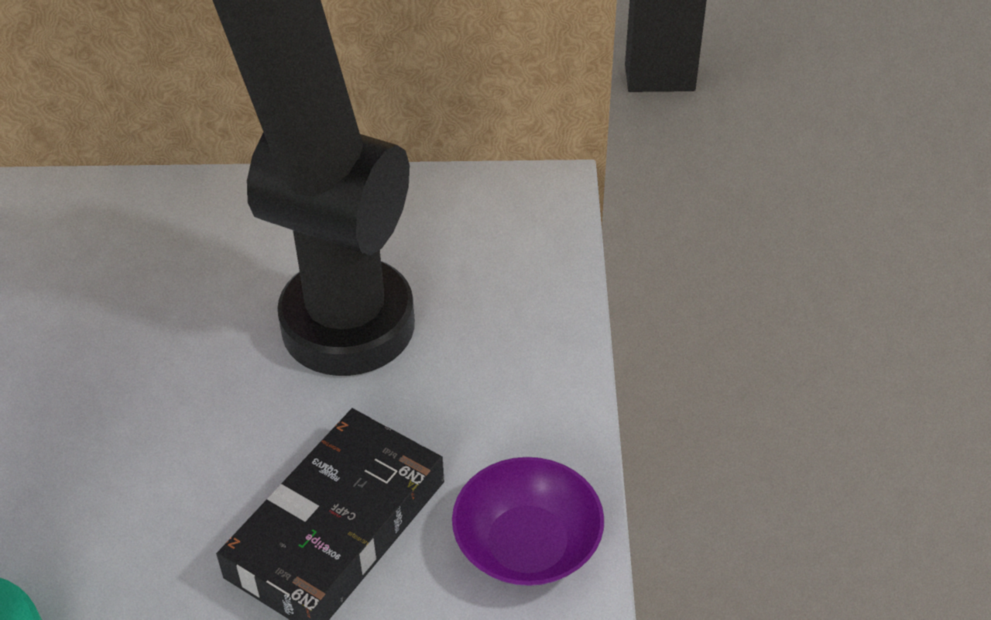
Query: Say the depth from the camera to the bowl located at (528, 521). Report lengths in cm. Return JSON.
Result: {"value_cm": 101.7}
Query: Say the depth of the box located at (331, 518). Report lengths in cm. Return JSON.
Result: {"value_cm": 98.3}
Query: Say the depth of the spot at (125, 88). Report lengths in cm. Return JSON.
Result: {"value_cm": 123.5}
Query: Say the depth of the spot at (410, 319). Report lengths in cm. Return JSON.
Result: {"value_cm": 112.8}
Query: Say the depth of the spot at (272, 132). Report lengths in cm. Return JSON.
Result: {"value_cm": 94.0}
